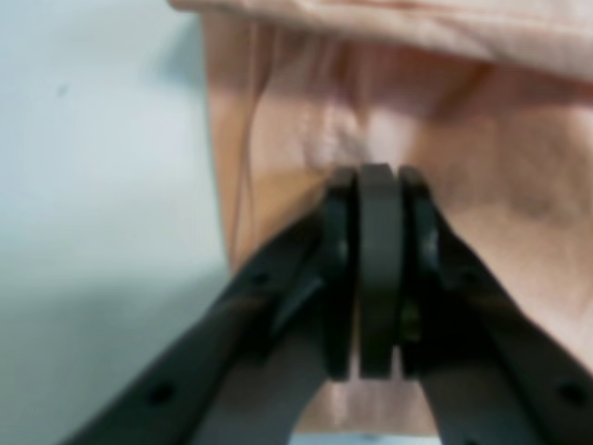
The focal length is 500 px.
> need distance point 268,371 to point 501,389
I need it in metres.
About 0.036 m.
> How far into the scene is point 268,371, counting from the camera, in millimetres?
80 mm.
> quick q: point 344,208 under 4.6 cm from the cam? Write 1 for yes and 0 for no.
0
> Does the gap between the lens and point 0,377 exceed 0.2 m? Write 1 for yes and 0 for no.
0
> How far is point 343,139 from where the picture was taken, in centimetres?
Point 343,139 sits about 12.0 cm away.
